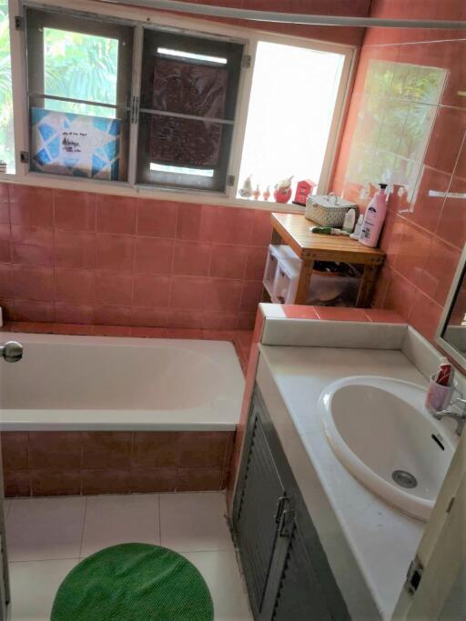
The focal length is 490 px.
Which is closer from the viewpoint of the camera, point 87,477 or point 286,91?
point 87,477

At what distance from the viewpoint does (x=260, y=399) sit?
1.73 meters

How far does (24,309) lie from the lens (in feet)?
8.68

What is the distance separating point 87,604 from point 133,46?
7.64 ft

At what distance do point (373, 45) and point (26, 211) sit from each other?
1839mm

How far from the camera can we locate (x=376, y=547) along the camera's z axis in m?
1.02

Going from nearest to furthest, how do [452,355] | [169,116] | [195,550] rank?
[452,355], [195,550], [169,116]

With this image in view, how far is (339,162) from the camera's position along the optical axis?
261cm

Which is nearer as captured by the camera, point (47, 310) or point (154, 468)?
point (154, 468)

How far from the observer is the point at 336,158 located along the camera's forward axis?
2.65 meters

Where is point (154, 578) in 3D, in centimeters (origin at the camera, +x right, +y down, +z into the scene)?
(-29, 100, 185)

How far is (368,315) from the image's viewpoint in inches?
72.4

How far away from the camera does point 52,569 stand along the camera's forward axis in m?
1.83

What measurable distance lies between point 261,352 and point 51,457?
101cm

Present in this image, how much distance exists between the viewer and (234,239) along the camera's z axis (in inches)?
106

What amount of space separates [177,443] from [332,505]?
3.63ft

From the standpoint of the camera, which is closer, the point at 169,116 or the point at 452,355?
the point at 452,355

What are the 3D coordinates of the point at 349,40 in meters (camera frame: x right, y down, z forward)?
(0.57, -1.32, 2.41)

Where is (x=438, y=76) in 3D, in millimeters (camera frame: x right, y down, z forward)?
(721, -822, 1733)

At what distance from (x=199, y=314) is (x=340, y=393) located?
1466 millimetres

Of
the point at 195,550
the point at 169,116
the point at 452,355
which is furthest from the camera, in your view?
the point at 169,116

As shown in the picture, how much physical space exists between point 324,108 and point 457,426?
74.3 inches

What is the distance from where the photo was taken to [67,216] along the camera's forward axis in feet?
8.15
